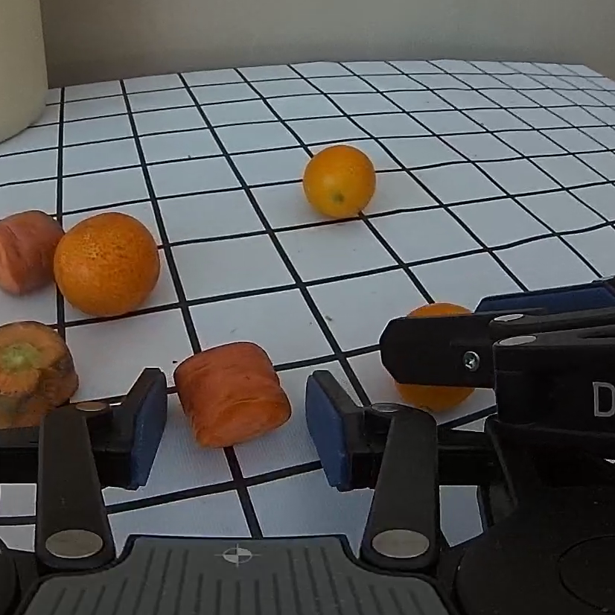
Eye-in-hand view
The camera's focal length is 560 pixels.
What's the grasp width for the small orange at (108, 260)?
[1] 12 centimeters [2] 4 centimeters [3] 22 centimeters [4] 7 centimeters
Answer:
2
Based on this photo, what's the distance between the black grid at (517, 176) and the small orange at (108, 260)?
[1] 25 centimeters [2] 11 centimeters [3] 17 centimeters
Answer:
1
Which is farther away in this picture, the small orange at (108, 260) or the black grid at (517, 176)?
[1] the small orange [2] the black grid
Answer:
2
